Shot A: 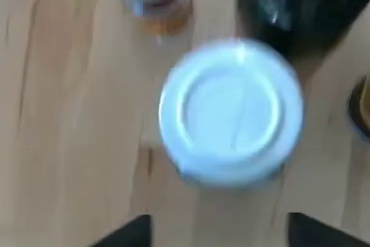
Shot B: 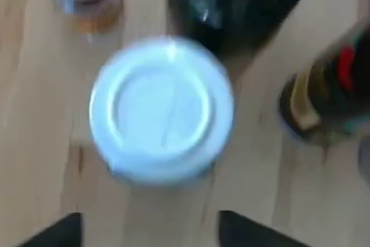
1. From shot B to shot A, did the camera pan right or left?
left
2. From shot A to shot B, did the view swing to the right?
yes
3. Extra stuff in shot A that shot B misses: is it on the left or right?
left
